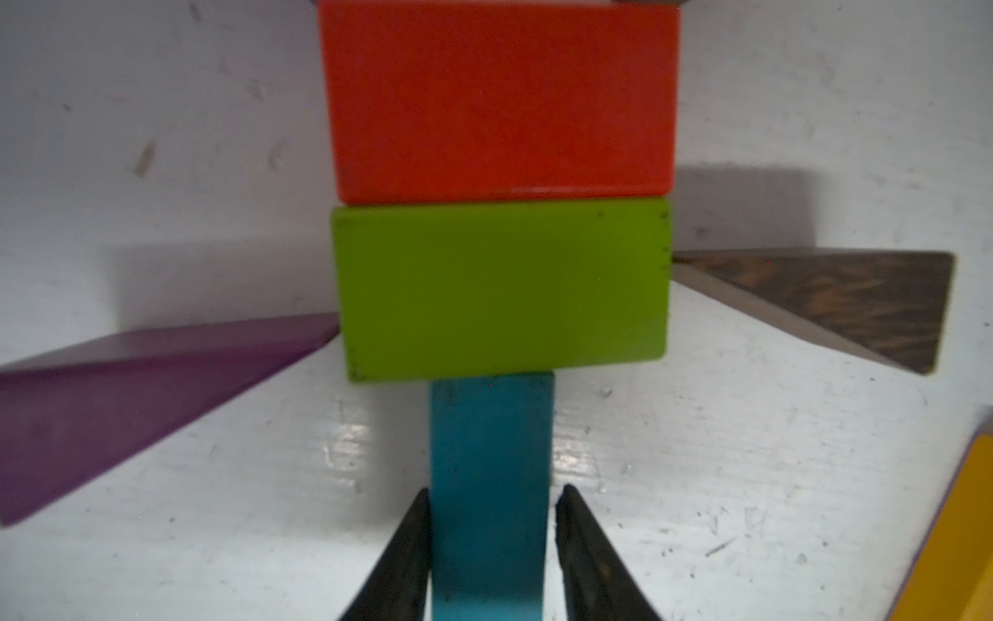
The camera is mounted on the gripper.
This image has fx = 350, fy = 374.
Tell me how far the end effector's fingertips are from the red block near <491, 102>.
0.090 m.

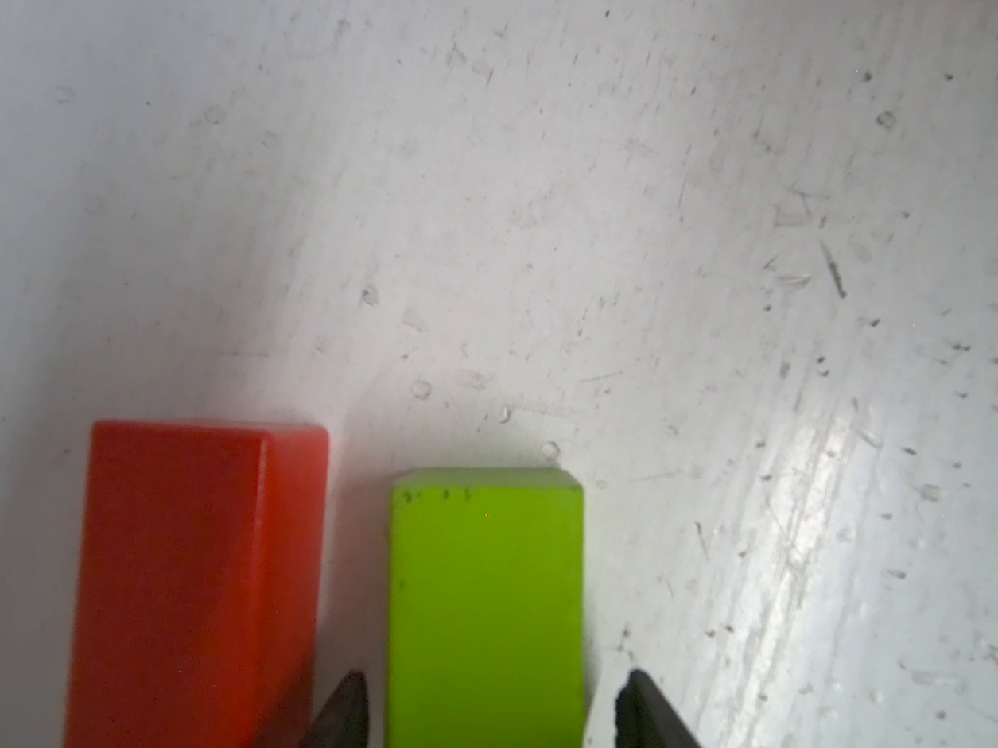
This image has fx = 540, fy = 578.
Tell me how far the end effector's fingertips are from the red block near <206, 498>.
0.058 m.

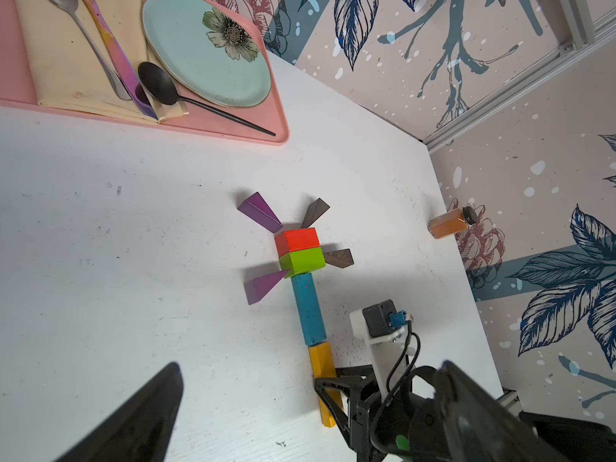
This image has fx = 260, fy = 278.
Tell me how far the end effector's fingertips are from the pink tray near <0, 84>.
0.384 m.

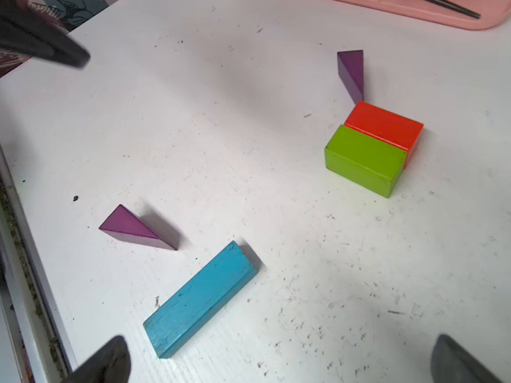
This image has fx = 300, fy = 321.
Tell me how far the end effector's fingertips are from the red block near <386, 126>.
0.205 m.

